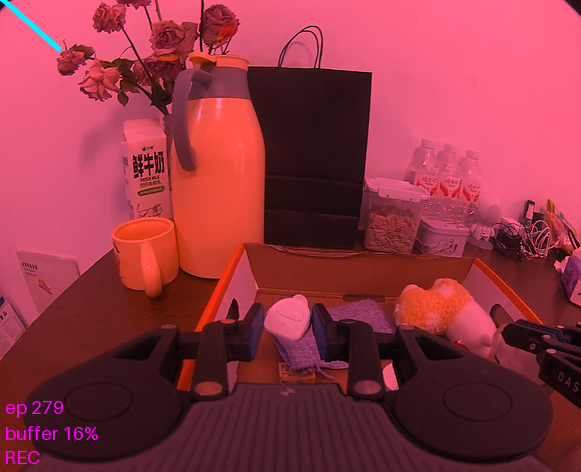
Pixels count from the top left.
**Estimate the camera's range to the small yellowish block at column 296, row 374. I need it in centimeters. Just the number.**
21.8

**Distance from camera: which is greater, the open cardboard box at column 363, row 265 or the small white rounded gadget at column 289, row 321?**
open cardboard box

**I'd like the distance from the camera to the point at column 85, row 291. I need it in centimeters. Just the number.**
31.6

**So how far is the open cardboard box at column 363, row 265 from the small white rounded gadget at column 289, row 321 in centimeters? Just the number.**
21.6

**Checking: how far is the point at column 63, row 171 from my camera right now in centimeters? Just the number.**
57.5

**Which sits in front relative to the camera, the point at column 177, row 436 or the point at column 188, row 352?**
point at column 177, row 436

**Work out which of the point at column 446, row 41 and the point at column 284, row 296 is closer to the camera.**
point at column 284, row 296

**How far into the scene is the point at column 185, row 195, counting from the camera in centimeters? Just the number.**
33.7

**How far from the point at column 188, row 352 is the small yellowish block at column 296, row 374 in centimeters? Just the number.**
15.3

